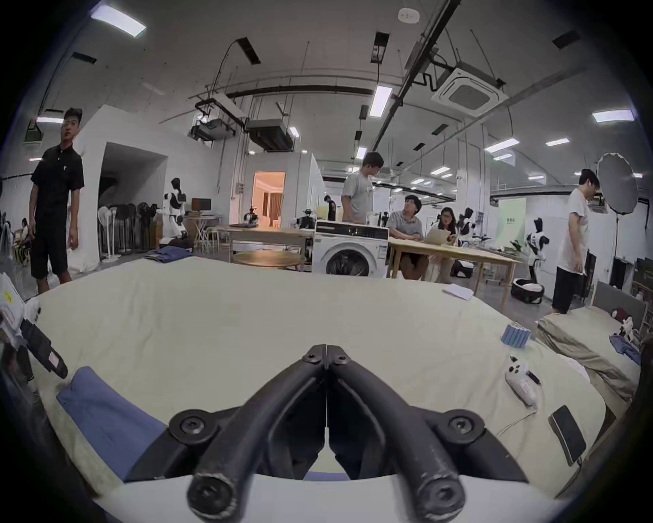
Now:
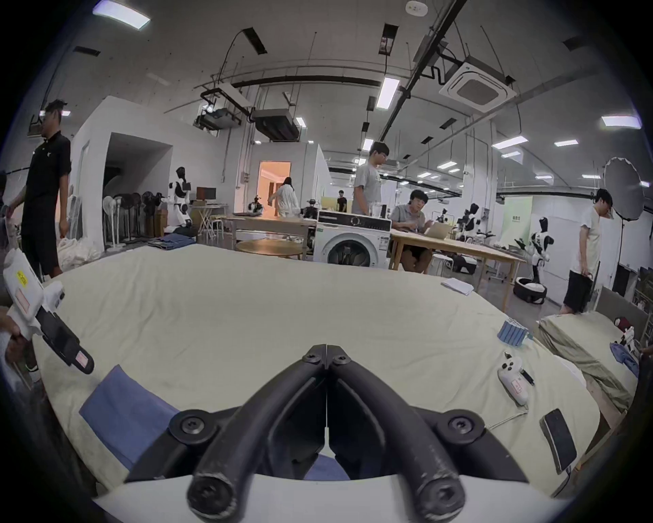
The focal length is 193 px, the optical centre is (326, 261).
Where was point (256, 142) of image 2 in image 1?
[250, 152]
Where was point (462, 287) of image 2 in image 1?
[463, 293]
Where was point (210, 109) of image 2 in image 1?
[205, 120]
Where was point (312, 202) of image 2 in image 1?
[308, 212]
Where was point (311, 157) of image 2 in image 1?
[305, 166]
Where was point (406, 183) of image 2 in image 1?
[400, 190]
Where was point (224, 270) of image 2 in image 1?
[223, 282]
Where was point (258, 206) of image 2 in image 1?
[254, 217]
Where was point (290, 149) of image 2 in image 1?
[284, 159]
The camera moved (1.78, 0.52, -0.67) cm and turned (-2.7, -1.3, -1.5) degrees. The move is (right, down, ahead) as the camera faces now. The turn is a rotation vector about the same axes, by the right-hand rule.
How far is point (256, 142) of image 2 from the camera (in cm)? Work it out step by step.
Match in image 1: (250, 152)
Lens distortion: too large to triangulate
Depth: about 562.4 cm
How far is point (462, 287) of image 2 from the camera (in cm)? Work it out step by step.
Match in image 1: (463, 293)
Lens distortion: too large to triangulate
Depth: about 84.2 cm
